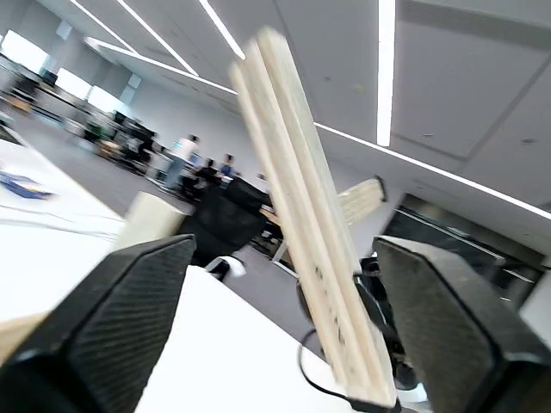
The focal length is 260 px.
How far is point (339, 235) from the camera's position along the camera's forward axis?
0.159 m

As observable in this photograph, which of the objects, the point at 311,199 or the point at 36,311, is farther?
the point at 36,311

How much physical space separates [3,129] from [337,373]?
60.01 inches

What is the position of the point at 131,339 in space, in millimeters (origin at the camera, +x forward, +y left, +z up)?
(60, 35, -27)

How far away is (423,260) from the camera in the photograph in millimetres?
68

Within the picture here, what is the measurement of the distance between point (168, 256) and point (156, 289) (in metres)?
0.011

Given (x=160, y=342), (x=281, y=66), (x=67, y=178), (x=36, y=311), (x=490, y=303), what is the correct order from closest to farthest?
1. (x=490, y=303)
2. (x=160, y=342)
3. (x=281, y=66)
4. (x=36, y=311)
5. (x=67, y=178)

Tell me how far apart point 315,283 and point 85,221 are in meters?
0.745

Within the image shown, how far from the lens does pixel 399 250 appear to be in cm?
7.7

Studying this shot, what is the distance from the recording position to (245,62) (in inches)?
5.71

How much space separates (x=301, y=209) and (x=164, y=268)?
0.096m

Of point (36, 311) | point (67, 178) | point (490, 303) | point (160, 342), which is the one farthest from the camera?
point (67, 178)

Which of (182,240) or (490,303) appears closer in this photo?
(490,303)

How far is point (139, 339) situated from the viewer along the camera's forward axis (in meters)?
0.063

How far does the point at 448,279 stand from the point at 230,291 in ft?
2.389

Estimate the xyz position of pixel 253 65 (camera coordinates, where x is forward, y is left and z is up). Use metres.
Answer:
(0.144, 0.015, 0.088)

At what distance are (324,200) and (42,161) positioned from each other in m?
1.205

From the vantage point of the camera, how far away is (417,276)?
68 mm

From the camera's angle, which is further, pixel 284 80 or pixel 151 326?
pixel 284 80

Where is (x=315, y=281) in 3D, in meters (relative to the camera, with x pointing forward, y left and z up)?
(0.164, -0.022, -0.036)

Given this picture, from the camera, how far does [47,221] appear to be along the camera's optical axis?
58.3cm

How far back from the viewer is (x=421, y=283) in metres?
0.067

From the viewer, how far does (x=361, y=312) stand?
15.5cm
